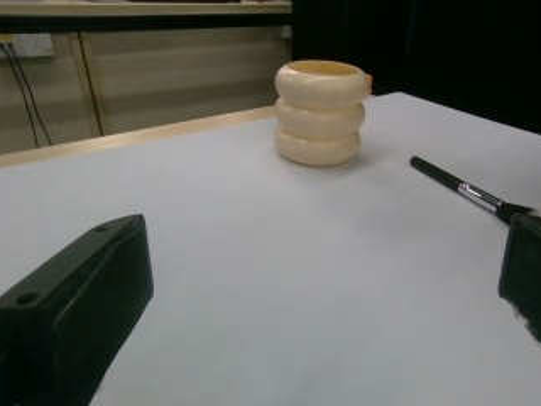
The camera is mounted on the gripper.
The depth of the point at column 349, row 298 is 243 mm.
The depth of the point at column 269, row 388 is 190 mm.
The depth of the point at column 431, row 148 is 469 mm.
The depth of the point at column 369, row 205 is 345 mm.
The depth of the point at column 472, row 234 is 307 mm.
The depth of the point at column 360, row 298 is 243 mm.
